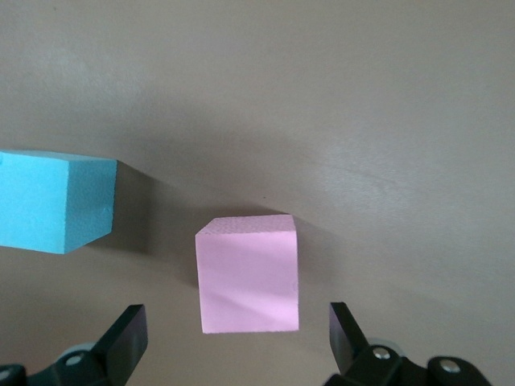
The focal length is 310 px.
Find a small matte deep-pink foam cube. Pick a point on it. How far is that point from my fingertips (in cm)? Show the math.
Where the fingertips would meet: at (238, 307), depth: about 16.4 cm
Small matte deep-pink foam cube: at (245, 253), depth: about 18.0 cm
Forward = object depth - fingertip depth = 18.0 - 16.4 = 1.6 cm
Right of the fingertips: about 0.3 cm
Down from the fingertips: about -2.5 cm
Total distance = sqrt(forward^2 + right^2 + down^2) = sqrt(1.6^2 + 0.3^2 + (-2.5)^2) = 3.0 cm
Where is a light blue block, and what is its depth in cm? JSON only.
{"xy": [56, 195], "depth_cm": 18.5}
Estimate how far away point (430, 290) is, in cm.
24.2
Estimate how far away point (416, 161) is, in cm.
23.3
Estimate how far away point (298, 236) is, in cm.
24.3
